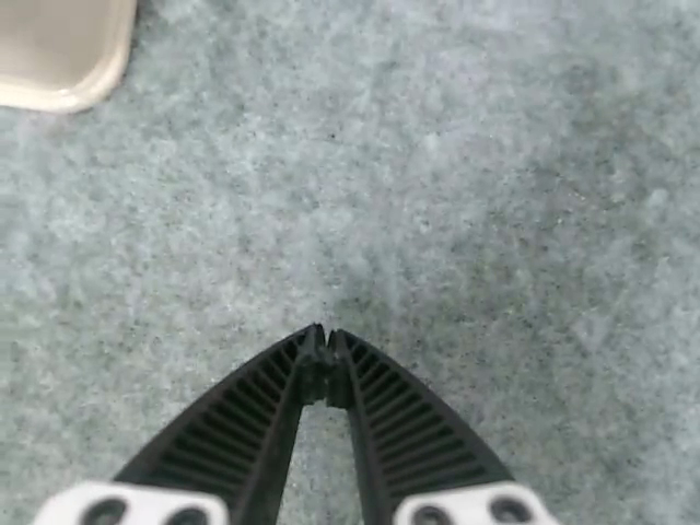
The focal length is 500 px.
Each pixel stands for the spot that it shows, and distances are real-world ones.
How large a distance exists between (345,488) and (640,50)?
146 mm

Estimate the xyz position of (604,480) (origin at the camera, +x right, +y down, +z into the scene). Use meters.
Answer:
(0.069, 0.059, 0.132)

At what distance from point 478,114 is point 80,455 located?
14.6 cm

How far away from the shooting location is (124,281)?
0.141 m

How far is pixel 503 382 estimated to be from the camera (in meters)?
0.135

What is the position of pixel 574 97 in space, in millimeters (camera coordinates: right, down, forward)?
(64, -44, 139)

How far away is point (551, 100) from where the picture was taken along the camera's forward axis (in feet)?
0.457

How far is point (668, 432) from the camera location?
0.432 feet

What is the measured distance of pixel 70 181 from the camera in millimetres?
144

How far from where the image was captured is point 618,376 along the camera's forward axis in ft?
0.438

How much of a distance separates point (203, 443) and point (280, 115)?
92 mm

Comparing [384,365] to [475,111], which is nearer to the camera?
[384,365]

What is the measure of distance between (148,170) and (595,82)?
12.9cm

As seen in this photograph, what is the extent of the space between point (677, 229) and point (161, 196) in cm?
14.3

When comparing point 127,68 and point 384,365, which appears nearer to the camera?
point 384,365

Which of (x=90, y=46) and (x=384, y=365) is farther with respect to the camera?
(x=90, y=46)

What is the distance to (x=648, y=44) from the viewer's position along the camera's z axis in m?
0.139

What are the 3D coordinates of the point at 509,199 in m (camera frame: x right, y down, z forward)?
(0.046, -0.016, 0.138)

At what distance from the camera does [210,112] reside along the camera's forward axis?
143mm

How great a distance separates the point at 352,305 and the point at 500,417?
0.050 meters

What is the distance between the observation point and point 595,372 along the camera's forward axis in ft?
0.439
